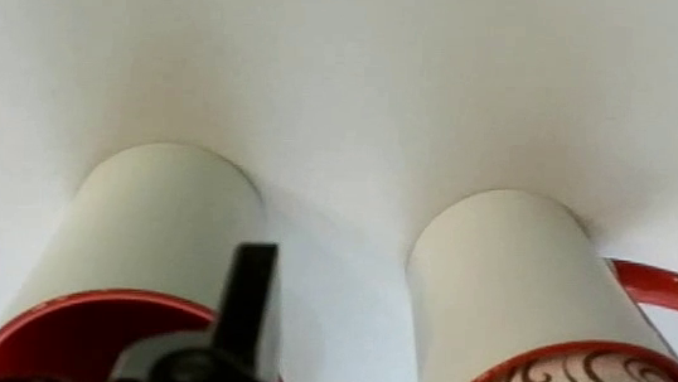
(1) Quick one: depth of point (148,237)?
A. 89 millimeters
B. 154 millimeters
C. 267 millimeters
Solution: C
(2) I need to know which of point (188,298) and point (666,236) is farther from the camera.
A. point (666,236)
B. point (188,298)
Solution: A
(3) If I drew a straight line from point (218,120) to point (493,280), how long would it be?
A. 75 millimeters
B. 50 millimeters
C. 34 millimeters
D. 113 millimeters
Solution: D
